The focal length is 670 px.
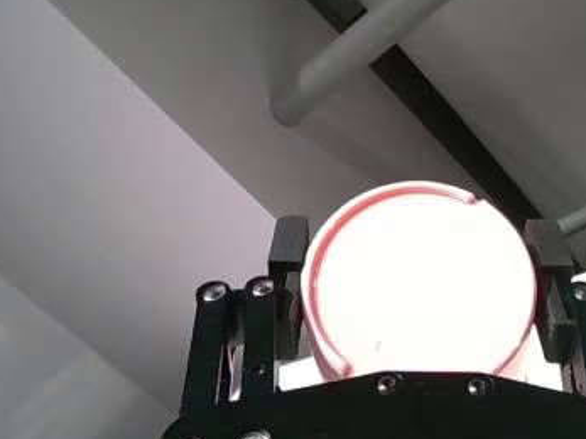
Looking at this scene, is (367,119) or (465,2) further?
(367,119)

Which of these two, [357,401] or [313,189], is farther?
[313,189]

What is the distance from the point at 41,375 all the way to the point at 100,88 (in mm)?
573

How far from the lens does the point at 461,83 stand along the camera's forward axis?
96.3 cm

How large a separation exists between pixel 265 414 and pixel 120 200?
765 millimetres

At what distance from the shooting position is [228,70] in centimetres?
81.1

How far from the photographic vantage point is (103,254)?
94.6 centimetres

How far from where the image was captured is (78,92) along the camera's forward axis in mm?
752

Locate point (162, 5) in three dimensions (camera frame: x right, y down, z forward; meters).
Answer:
(-0.152, -0.252, 0.787)

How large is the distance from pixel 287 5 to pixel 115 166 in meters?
0.34

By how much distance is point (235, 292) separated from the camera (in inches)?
5.85

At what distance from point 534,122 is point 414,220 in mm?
875

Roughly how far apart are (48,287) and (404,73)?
2.073ft

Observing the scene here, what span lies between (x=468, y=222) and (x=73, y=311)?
3.311 feet

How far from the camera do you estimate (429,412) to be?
0.366ft

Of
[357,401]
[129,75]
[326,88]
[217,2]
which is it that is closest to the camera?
[357,401]

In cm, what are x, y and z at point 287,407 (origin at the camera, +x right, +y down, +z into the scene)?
(-0.1, 3.1, 11.5)

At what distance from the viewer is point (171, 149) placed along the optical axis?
751 mm

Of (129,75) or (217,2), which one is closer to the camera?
(129,75)

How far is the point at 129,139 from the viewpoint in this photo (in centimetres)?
76.9

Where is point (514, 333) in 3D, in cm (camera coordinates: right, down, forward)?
(4.6, 2.4, 13.7)

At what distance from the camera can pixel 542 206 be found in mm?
1049

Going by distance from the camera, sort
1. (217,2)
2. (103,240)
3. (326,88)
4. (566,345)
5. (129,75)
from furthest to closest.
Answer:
(103,240) → (217,2) → (326,88) → (129,75) → (566,345)
